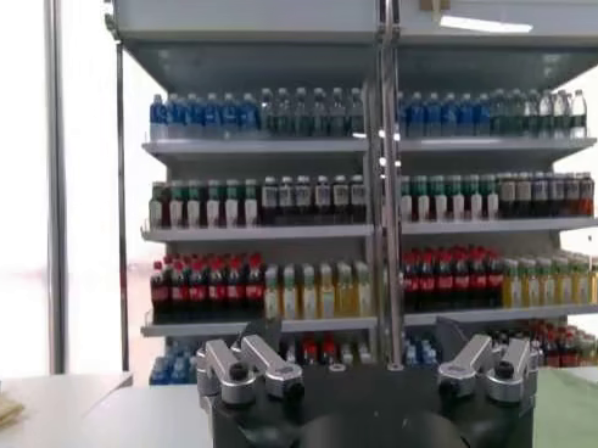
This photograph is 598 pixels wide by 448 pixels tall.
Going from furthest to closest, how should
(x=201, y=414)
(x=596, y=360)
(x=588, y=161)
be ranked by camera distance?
(x=588, y=161) → (x=596, y=360) → (x=201, y=414)

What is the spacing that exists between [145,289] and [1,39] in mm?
1529

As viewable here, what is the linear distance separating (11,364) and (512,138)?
8.988 ft

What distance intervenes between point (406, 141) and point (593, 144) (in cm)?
82.4

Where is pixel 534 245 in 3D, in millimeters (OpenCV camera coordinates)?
(1168, 105, 1893)

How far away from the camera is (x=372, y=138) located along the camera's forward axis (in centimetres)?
160.6

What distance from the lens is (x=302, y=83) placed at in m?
1.903

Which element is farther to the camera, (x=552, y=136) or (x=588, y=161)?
(x=588, y=161)

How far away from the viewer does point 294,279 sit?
158.6 cm

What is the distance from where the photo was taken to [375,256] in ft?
5.080

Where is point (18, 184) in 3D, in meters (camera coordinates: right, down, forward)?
(-1.479, -0.208, 2.256)

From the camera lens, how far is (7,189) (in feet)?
7.399

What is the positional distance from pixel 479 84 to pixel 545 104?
340 mm

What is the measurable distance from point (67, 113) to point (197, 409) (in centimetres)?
215.0

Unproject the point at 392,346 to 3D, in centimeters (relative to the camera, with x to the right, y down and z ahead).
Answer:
(34.1, 44.2, 142.2)

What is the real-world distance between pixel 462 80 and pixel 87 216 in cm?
207.0

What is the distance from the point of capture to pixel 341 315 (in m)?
1.565

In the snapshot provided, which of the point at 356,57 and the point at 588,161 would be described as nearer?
the point at 356,57

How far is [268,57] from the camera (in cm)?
166.2

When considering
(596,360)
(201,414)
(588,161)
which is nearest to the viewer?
(201,414)

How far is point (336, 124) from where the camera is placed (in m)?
1.659

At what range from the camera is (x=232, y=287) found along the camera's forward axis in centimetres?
157.1

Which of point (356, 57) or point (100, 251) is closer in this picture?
point (356, 57)
